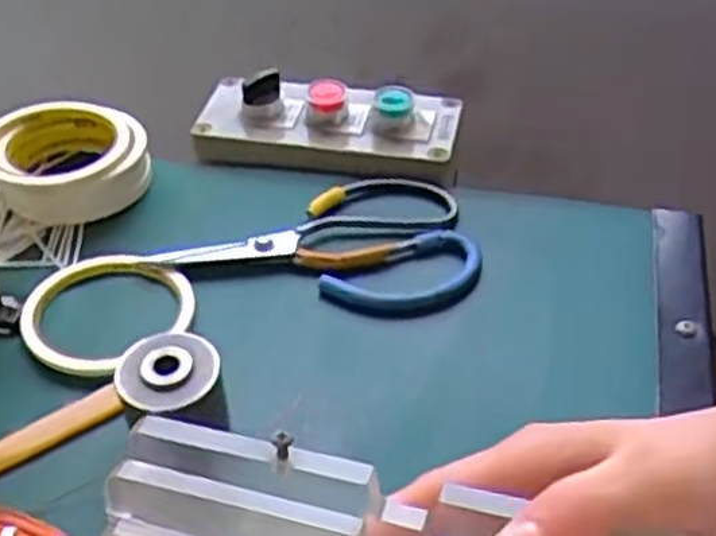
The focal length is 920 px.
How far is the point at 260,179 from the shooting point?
1.984 ft

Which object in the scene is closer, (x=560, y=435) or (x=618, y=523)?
(x=618, y=523)

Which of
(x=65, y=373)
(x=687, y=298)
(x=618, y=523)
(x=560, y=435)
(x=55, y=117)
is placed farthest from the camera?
(x=55, y=117)

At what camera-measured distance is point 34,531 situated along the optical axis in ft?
1.294

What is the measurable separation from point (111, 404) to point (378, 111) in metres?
0.277

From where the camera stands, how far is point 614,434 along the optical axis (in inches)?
11.58

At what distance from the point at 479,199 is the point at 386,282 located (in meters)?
0.084

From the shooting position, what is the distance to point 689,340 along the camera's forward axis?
0.487 meters

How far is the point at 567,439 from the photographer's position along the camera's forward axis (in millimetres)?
298

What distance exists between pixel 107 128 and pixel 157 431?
0.338 metres

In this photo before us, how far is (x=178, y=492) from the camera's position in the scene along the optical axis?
28.7 cm

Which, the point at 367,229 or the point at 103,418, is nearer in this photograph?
the point at 103,418

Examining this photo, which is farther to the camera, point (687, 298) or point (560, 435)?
point (687, 298)

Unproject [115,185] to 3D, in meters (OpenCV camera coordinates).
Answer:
(-0.147, -0.050, 0.549)

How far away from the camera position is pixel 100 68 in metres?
1.056

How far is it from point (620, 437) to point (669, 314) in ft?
0.761

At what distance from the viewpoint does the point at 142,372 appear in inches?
16.55

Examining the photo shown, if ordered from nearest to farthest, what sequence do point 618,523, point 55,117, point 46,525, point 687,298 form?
1. point 618,523
2. point 46,525
3. point 687,298
4. point 55,117

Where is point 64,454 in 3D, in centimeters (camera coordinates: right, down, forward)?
(-13.9, 8.8, 42.7)

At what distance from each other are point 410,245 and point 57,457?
0.781 ft

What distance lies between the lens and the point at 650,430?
0.992ft

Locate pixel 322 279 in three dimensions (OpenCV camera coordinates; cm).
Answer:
(-2.0, 0.6, 52.0)

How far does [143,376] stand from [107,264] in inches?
5.09
